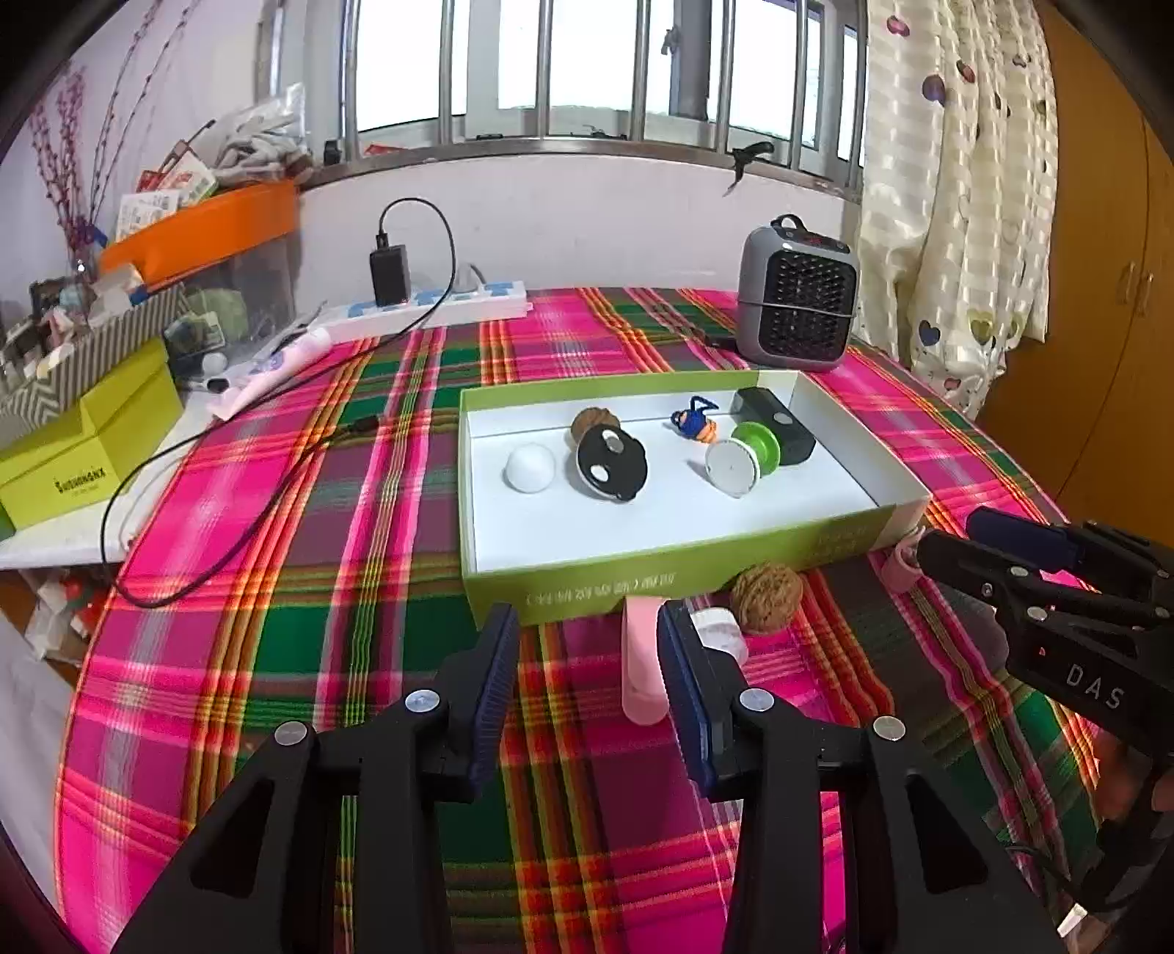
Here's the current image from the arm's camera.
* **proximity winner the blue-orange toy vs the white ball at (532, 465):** the white ball
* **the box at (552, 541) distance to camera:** 21 cm
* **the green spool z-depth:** 24 cm
